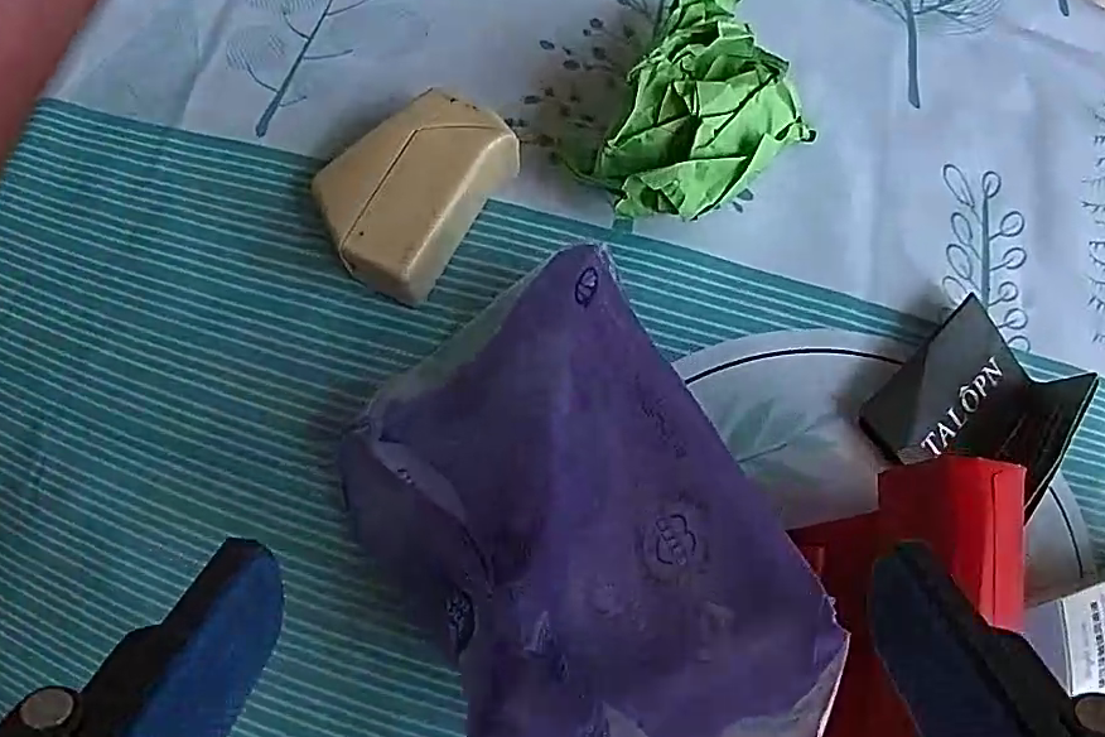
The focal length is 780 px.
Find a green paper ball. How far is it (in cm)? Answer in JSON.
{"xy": [703, 110], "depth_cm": 20.2}
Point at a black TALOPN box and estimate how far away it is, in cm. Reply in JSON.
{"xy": [961, 400], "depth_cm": 21.3}
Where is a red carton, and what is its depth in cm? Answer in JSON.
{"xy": [949, 533], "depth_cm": 16.3}
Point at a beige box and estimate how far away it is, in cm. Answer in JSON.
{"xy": [419, 192], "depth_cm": 20.8}
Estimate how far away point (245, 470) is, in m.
0.20
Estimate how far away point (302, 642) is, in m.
0.19
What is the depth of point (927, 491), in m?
0.17
